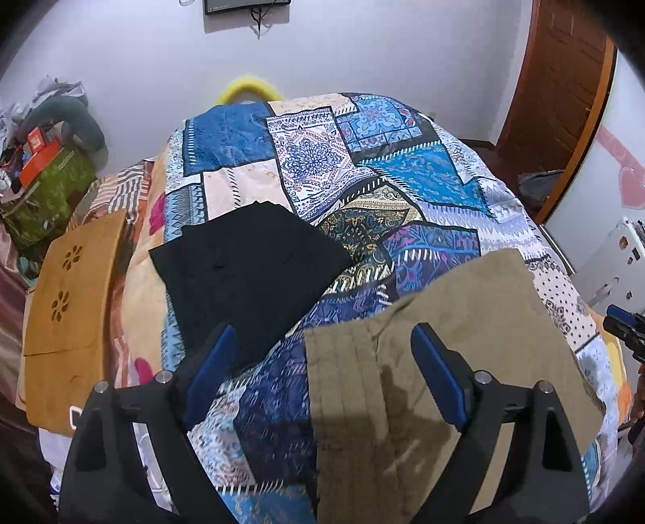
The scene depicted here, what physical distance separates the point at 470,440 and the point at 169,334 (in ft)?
1.092

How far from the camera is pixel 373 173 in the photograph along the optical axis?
1.404ft

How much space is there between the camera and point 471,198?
439 mm

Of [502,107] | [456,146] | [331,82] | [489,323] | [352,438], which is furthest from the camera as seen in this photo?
[502,107]

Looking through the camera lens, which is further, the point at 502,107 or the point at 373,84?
the point at 502,107

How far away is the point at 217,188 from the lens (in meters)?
0.445

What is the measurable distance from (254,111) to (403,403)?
0.650 m

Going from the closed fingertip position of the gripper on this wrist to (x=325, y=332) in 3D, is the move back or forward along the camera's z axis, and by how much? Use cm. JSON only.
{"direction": "forward", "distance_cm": 6.0}

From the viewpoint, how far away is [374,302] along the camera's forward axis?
0.246 meters

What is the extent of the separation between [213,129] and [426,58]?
4.835 ft

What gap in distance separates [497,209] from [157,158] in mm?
846

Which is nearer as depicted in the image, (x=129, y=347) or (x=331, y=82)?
(x=129, y=347)

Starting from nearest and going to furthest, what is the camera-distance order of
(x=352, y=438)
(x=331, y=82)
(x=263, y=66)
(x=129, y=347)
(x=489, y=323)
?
1. (x=352, y=438)
2. (x=489, y=323)
3. (x=129, y=347)
4. (x=263, y=66)
5. (x=331, y=82)

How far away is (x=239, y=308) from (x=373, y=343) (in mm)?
194

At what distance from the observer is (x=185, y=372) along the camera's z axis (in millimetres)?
69

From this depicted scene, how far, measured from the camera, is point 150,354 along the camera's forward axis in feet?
0.803

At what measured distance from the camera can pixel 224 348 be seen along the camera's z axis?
3.57 inches

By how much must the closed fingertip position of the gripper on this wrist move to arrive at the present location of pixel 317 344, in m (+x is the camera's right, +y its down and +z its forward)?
(-0.005, 0.030, 0.052)

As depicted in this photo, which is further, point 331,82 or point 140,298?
point 331,82

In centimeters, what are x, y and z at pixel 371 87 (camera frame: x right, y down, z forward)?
(28.6, -104.0, 121.5)

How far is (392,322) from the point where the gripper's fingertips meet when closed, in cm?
8.9

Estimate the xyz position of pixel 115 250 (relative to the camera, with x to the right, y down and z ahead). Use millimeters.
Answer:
(-438, -20, 386)

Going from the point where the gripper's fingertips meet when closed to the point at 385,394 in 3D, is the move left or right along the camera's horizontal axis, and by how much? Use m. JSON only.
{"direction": "right", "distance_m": 0.044}

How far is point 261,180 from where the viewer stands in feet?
1.579

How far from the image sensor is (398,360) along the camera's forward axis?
170mm

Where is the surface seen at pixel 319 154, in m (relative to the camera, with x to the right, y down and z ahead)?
(-0.009, -0.237, 0.521)

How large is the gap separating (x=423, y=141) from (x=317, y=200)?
0.311m
